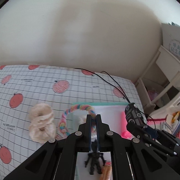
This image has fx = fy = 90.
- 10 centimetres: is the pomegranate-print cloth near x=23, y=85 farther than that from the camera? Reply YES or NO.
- YES
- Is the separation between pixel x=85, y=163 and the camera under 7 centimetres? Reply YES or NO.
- NO
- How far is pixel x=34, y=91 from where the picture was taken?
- 28.1 centimetres
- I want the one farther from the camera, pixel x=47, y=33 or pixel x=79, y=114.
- Pixel x=47, y=33
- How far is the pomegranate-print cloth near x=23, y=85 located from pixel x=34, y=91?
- 6.9 centimetres
